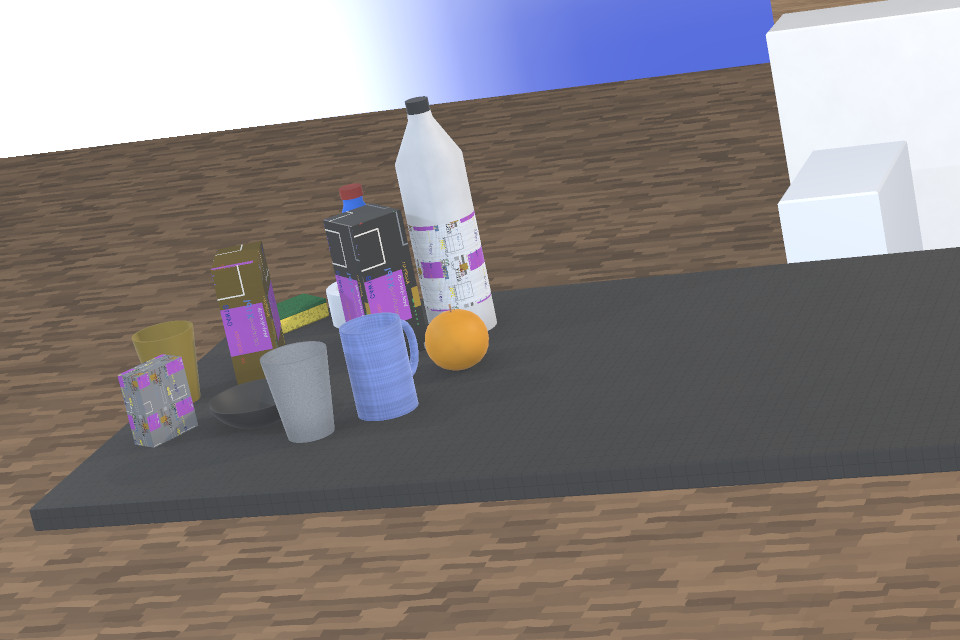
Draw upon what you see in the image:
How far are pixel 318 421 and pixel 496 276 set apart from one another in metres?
3.057

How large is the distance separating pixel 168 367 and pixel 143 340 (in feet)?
0.533

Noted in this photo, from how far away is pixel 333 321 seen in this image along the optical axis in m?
3.445

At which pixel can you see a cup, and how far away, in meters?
[301,389], 2.983 meters

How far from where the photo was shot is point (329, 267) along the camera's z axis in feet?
21.062

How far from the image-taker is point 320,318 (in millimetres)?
3490

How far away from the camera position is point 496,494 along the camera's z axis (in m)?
2.784

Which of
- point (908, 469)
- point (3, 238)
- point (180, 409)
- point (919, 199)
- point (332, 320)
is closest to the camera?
point (908, 469)

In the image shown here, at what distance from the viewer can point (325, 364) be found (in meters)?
2.998

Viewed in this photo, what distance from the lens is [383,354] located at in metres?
3.009

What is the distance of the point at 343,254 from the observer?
322.7 cm

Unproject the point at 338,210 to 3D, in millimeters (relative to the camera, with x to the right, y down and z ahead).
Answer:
(-388, -301, 6969)

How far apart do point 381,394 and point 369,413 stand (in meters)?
0.030

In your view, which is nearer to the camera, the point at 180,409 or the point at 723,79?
the point at 180,409

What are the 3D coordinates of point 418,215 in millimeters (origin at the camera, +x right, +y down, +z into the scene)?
(-78, -133, 3239)

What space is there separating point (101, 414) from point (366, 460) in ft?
9.190

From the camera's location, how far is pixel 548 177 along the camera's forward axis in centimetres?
685.8

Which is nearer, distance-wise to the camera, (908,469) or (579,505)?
(908,469)
